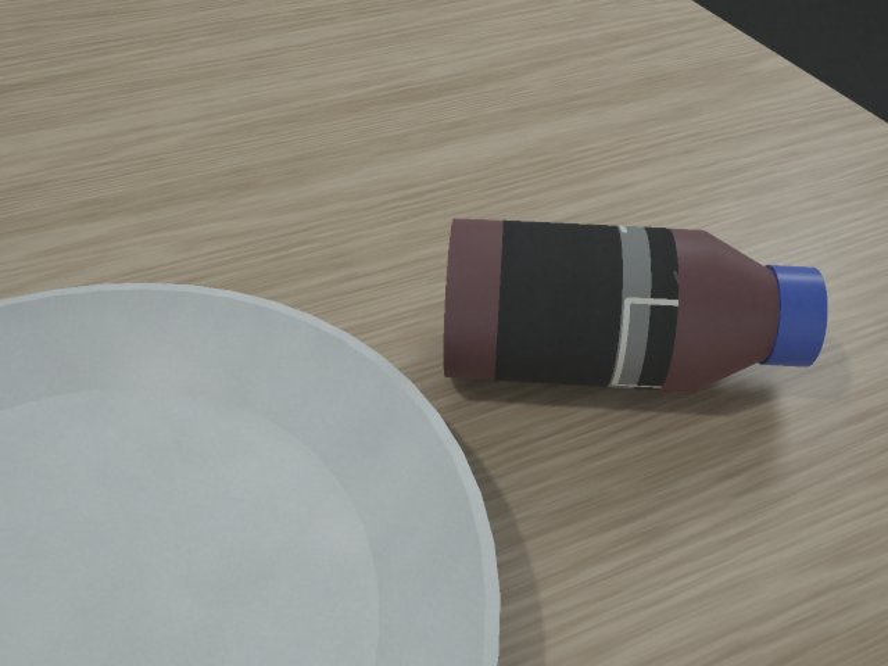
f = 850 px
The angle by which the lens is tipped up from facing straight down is 47°.
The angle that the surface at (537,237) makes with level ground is 1°.
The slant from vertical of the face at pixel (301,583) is 90°.
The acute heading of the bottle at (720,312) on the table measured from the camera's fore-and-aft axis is 85°.
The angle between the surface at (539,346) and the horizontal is 79°.
